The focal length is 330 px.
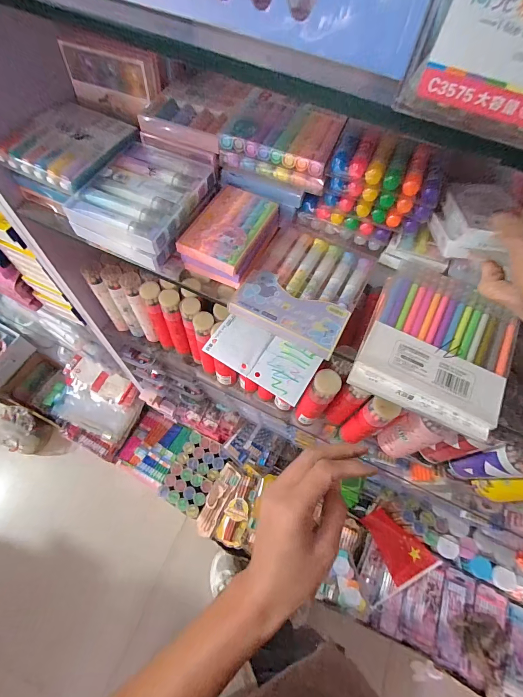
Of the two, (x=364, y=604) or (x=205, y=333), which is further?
(x=364, y=604)

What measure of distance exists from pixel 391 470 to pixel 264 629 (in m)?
0.522

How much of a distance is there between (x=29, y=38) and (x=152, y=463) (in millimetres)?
1087

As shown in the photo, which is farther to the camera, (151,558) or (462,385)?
(151,558)

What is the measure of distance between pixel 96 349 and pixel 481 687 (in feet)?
4.343

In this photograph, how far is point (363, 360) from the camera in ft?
1.145

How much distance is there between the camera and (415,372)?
33.9cm

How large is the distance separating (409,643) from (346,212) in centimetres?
116.6

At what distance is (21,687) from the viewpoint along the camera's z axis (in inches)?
40.00

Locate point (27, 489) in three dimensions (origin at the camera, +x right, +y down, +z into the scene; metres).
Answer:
(-0.918, 0.554, 1.312)

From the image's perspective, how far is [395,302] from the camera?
0.382 meters

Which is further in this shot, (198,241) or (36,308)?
(36,308)

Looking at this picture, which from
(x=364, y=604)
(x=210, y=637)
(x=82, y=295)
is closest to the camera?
(x=210, y=637)

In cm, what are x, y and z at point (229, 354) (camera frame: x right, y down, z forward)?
(-4.8, 0.9, 50.0)

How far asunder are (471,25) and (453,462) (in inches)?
24.10

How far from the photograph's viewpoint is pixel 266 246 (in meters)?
0.426

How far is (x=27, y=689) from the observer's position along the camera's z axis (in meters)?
1.009

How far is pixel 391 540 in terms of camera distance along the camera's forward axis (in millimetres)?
1005

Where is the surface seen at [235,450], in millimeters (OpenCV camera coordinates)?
(-79, 312, 1021)

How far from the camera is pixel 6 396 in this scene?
50.60 inches

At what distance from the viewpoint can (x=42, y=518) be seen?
4.250 ft

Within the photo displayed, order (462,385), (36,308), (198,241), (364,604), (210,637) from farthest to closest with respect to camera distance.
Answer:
(364,604), (36,308), (198,241), (462,385), (210,637)

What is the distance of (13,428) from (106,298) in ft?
3.325
